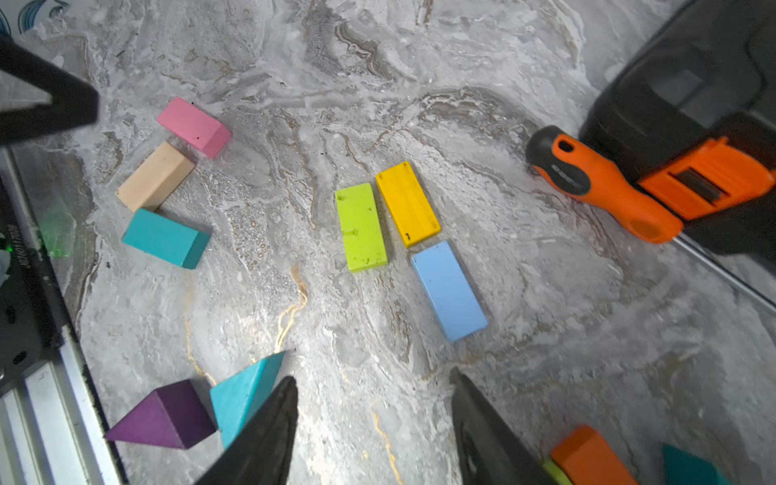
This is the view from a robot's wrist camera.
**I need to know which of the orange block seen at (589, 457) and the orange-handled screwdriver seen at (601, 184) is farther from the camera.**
The orange-handled screwdriver, by depth.

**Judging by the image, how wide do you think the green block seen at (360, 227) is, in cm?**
roughly 2.9 centimetres

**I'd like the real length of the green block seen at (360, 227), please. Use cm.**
Looks like 6.1 centimetres.

